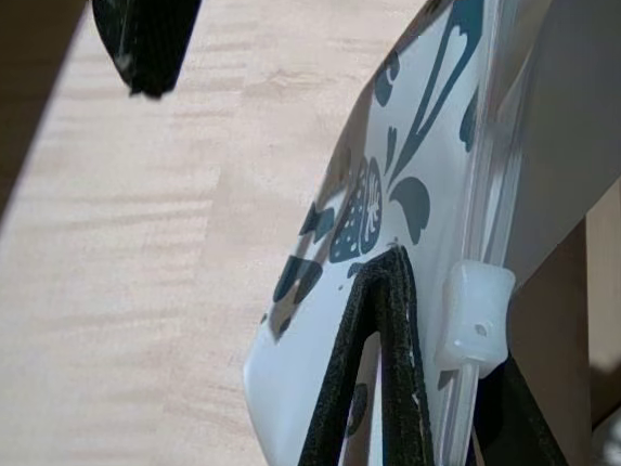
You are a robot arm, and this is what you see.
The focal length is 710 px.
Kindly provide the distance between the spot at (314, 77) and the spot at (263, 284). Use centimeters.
9cm
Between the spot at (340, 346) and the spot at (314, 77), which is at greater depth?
The spot at (314, 77)
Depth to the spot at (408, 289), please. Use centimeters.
11cm
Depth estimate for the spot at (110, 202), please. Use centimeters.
27cm
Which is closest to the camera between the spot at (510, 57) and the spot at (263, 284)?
The spot at (510, 57)
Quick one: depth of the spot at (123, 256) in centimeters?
25cm
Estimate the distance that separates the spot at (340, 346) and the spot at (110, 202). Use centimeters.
18cm
